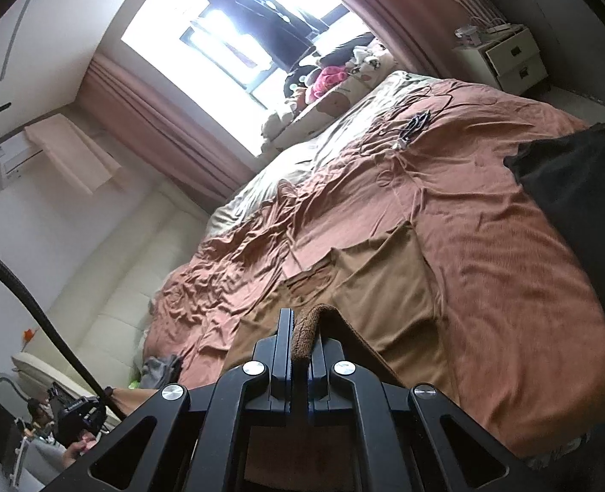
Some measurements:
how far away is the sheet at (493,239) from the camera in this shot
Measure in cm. I'd say 27.9 centimeters.
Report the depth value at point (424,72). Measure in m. The depth is 1.123 meters.
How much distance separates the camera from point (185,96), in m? Maybe 1.547 meters.
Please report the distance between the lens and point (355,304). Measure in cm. The depth is 41.3 centimeters.
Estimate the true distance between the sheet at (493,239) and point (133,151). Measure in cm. Estimated: 235.6 centimeters.
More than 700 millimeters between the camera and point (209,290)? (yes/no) yes
